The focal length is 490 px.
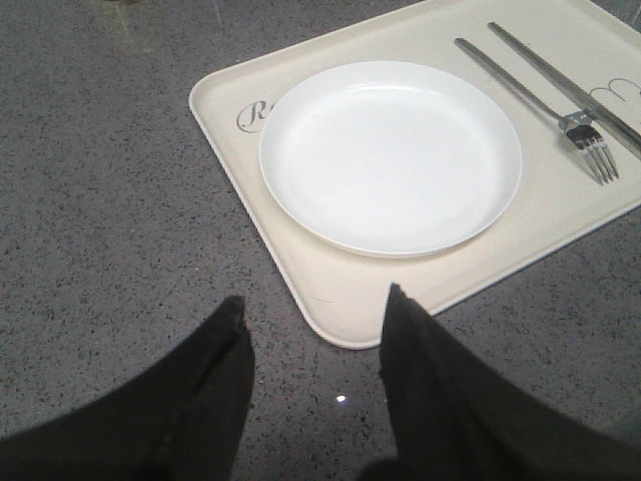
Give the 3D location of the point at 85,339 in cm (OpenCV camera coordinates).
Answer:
(-13.8, 7.1, 29.1)

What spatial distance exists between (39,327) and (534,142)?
357mm

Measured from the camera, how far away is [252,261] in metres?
0.319

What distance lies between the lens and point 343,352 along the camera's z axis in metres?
0.281

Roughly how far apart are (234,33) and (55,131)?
0.594ft

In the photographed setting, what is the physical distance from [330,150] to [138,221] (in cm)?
14.5

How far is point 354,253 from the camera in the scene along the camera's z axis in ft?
1.031

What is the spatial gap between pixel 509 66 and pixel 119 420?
0.429 metres

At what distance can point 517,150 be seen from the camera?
0.347 meters

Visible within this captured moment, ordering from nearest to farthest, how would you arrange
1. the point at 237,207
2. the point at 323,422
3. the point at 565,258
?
the point at 323,422 < the point at 565,258 < the point at 237,207

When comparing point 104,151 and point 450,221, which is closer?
point 450,221

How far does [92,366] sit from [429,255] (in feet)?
0.691

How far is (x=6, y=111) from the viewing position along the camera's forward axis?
0.409m

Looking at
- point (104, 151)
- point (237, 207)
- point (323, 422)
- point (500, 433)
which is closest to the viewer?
point (500, 433)

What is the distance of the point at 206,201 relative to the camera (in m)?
0.348

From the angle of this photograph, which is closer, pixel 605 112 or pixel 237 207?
pixel 237 207

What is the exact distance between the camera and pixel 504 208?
1.033 ft

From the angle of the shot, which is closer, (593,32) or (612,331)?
(612,331)

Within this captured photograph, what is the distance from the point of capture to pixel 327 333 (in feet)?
0.924

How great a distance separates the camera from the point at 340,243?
1.017ft

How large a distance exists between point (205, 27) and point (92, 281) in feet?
0.899

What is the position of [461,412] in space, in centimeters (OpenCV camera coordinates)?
(2.2, 3.0, 7.6)

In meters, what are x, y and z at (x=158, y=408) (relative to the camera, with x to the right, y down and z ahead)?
(-0.023, 0.027, 0.071)
